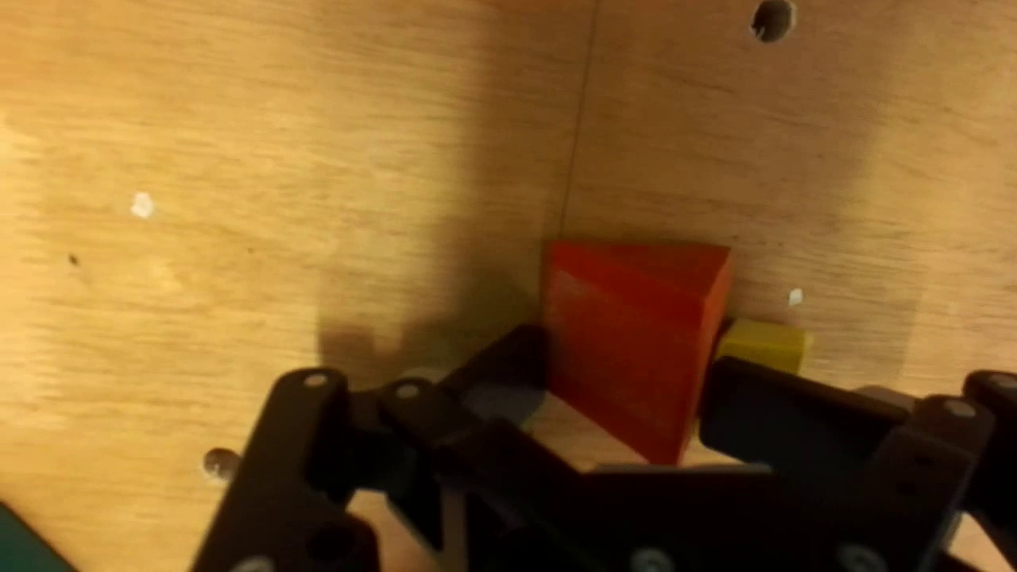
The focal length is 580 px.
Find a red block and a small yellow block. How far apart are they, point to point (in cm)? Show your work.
Red block: at (633, 295), depth ≈ 12.5 cm
Small yellow block: at (767, 344), depth ≈ 14.0 cm
Gap across the image ≈ 3.7 cm
Depth gap = 14.0 - 12.5 = 1.5 cm
Distance = √(gap across the image² + depth gap²) = √(3.7² + 1.5²) = 4.0 cm
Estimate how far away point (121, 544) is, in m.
0.157
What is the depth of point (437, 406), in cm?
11.4
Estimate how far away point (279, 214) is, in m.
0.136
